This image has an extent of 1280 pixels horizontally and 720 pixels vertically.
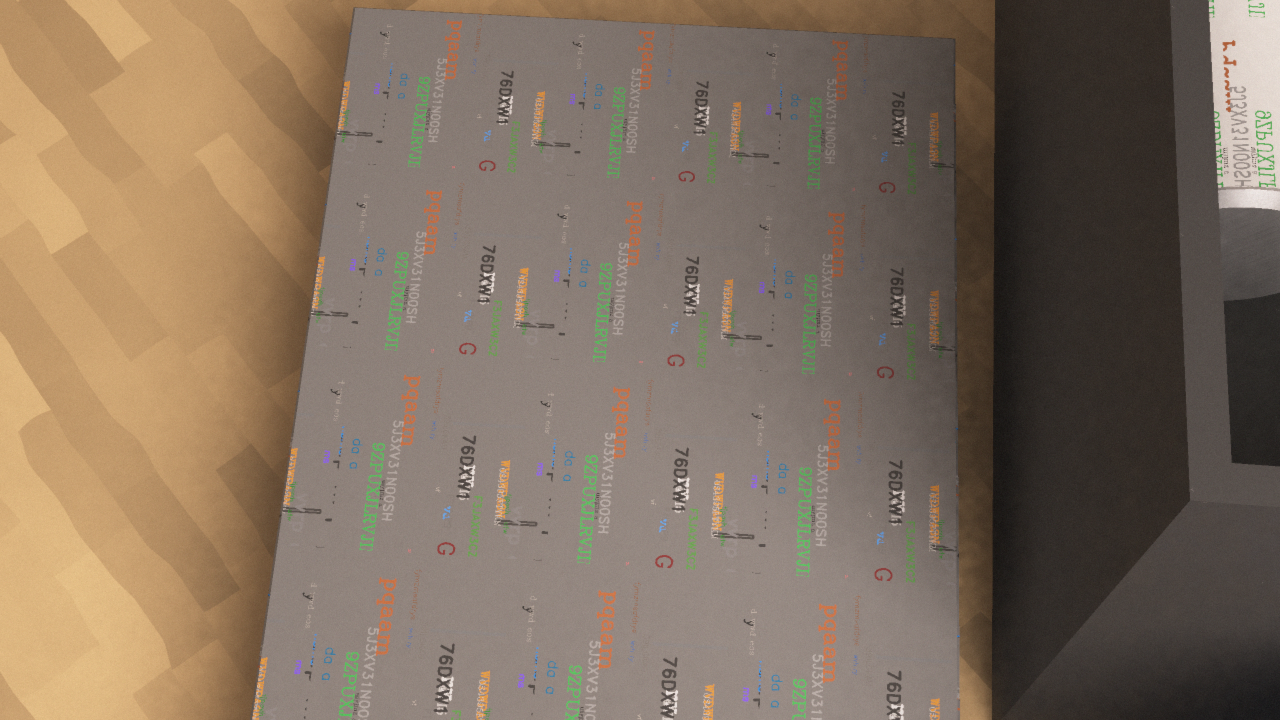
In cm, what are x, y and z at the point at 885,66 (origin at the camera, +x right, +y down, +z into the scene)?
(7.9, -9.4, 58.8)

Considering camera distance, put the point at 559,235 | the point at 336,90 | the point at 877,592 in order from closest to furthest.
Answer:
the point at 877,592
the point at 559,235
the point at 336,90

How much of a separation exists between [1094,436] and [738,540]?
11.9 cm

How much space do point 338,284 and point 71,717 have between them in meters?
0.16

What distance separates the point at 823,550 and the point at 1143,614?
0.11 meters

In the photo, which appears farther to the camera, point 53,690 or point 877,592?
point 53,690

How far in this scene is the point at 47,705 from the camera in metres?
0.56

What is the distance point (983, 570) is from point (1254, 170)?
148 mm

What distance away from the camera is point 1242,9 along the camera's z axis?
572 mm

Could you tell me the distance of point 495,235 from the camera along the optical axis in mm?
565

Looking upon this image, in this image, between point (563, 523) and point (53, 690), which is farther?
point (53, 690)

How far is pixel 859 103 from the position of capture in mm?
583

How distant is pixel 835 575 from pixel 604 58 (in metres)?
0.18

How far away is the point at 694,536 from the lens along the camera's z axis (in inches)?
20.74

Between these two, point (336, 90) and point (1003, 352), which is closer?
point (1003, 352)

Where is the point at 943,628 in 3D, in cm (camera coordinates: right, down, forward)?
(8.5, 7.6, 51.6)

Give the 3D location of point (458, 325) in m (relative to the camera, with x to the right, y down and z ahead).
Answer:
(-0.055, -0.010, 0.553)

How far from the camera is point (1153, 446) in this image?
1.280 ft

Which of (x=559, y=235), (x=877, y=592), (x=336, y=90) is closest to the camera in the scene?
(x=877, y=592)

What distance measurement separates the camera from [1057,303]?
50.7 centimetres

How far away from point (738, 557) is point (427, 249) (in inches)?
5.33

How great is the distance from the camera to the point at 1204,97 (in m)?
0.39

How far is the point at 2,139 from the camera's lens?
0.64 metres
